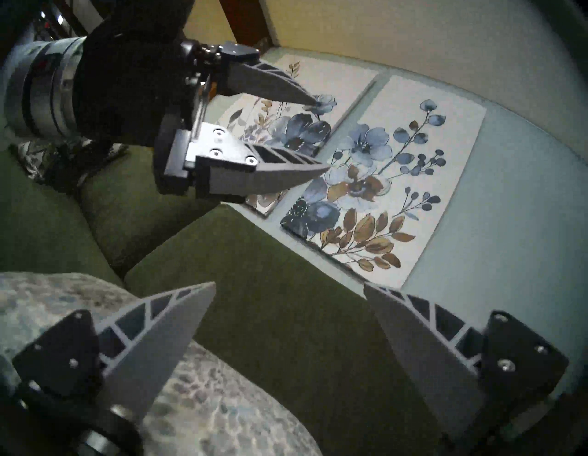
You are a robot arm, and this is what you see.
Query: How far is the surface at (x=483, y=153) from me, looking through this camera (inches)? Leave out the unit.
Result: 38.9
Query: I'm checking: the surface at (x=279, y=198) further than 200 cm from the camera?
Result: No
